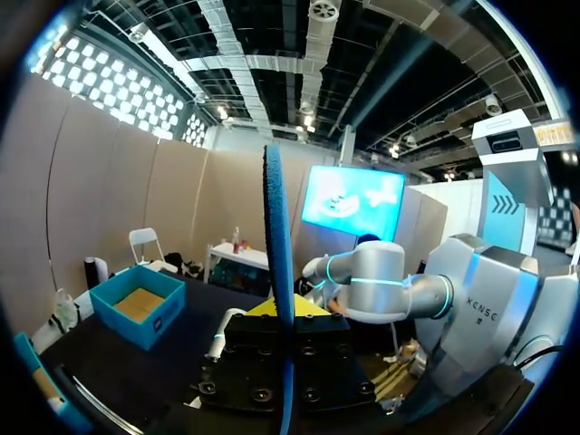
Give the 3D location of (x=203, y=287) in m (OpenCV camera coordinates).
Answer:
(-0.508, 0.393, 1.017)

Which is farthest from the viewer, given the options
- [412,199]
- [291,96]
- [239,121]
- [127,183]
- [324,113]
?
[239,121]

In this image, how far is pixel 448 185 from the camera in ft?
8.04

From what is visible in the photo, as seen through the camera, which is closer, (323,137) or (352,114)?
(352,114)

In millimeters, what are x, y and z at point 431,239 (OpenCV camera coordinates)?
(2064, 257, 2194)

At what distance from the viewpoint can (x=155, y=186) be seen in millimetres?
2044

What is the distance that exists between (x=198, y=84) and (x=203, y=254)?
5.03 metres

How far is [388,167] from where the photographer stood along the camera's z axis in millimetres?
6453

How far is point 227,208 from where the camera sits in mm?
2547

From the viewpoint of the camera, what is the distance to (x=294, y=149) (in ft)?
23.29

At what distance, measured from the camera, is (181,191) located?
2382 millimetres

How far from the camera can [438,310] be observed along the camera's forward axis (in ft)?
1.12

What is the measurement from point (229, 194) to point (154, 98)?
181.43 inches

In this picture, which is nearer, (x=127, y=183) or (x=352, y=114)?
(x=127, y=183)

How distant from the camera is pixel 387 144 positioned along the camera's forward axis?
19.300ft

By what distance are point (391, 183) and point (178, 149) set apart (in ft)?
8.51

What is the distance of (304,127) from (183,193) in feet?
17.79
